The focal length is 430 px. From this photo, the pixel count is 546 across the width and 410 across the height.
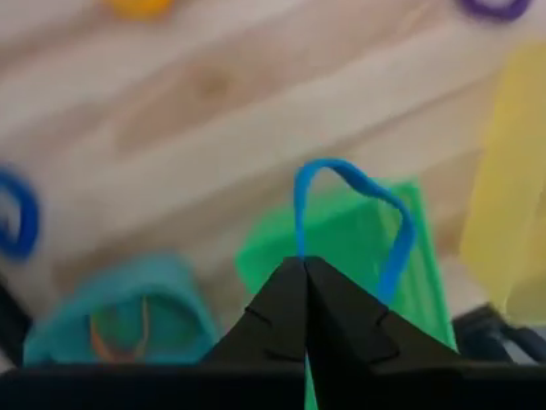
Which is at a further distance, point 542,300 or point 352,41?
point 542,300

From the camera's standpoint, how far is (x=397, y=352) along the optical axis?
0.201 feet

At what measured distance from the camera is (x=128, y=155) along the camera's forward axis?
10.54 inches

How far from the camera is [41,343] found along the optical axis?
0.810 ft

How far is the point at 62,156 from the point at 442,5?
25.4 cm

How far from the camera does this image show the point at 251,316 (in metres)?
0.07

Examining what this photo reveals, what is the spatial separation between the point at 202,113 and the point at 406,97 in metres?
0.13

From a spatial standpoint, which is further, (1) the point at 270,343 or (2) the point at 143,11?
(2) the point at 143,11

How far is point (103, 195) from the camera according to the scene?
0.901ft

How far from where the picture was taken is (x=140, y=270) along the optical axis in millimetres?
272

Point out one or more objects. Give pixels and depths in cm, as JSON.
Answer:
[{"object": "green basket", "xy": [421, 273], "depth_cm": 28.3}]

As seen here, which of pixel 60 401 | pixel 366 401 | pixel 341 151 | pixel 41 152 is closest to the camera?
pixel 60 401

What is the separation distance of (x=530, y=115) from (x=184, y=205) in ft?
0.73

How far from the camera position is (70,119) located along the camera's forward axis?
0.25 m

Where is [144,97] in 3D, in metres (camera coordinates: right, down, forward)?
(-0.078, -0.065, 0.256)

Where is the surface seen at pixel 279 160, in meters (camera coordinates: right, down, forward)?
(0.004, -0.030, 0.286)

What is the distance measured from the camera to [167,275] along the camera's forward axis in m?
0.26
